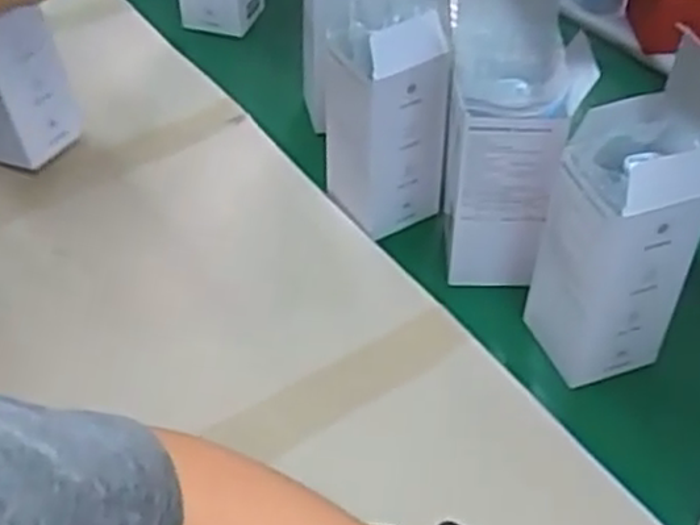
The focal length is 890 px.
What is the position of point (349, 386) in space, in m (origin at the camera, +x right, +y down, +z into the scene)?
(0.000, 0.089, 0.643)

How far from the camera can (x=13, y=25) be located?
72.7cm

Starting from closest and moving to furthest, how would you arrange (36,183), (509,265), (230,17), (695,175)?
1. (695,175)
2. (509,265)
3. (36,183)
4. (230,17)

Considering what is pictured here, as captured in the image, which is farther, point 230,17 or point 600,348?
point 230,17

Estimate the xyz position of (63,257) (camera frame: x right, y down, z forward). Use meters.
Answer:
(-0.241, -0.004, 0.750)

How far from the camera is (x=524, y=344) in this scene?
0.735 metres

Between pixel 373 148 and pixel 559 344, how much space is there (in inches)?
9.18

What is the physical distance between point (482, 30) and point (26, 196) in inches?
16.42

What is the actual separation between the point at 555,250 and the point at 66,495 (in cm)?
41.9

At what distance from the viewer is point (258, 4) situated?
1040 millimetres

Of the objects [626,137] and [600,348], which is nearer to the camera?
[626,137]

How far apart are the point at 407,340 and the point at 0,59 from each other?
392 millimetres

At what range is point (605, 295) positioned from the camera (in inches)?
23.49

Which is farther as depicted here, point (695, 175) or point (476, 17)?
point (476, 17)

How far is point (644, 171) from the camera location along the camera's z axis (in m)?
0.520

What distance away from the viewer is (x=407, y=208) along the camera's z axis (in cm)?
84.0

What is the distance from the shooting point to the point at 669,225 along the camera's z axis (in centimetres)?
54.5

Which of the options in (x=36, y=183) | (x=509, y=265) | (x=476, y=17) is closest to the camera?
(x=476, y=17)

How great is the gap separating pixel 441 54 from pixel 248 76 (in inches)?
17.84

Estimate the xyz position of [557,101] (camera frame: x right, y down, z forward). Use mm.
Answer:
(139, -107, 593)

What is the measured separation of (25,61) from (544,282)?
457 millimetres

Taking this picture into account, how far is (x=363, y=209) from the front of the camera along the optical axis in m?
0.853

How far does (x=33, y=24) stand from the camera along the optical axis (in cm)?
75.8
